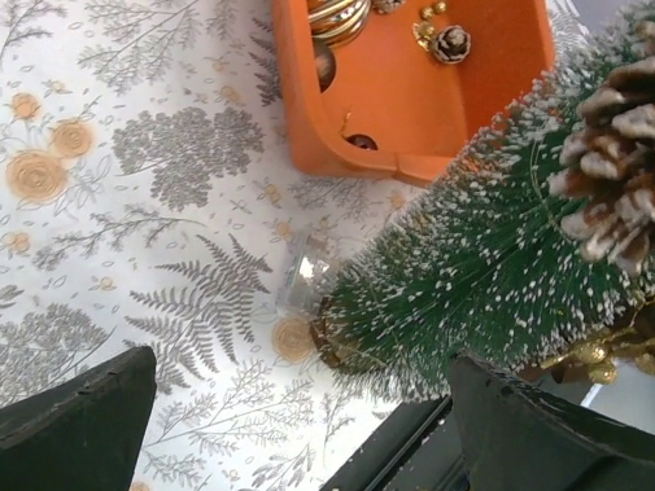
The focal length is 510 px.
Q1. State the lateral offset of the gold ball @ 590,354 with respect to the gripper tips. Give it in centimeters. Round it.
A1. 13 centimeters to the right

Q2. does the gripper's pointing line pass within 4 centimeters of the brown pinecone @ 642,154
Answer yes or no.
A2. no

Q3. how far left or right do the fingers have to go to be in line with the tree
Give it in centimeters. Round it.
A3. 8 centimeters to the right

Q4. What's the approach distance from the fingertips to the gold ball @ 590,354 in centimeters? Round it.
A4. 5 centimeters

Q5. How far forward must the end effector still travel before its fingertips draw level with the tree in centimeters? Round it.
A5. 7 centimeters

